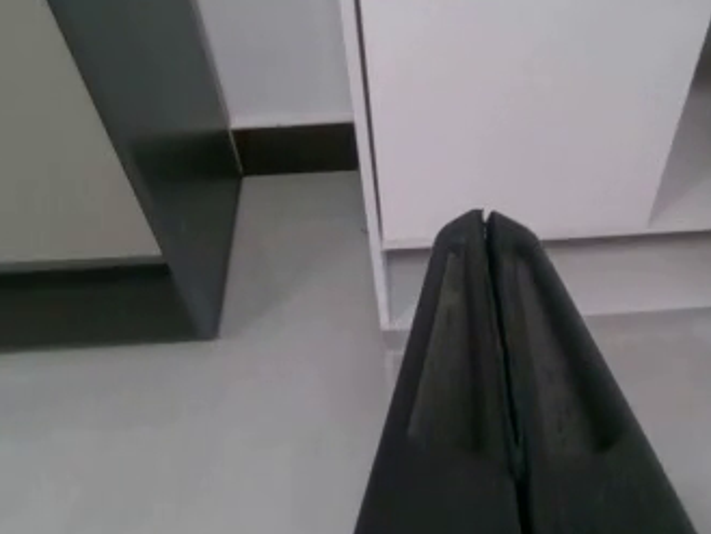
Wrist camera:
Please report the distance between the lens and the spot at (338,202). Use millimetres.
801 millimetres
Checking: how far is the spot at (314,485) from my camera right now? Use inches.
24.0 inches
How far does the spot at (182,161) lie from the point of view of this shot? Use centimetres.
63.6 centimetres
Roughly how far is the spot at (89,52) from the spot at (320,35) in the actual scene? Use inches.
12.0 inches
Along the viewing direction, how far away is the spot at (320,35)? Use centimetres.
72.0 centimetres
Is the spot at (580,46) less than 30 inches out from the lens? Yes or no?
yes
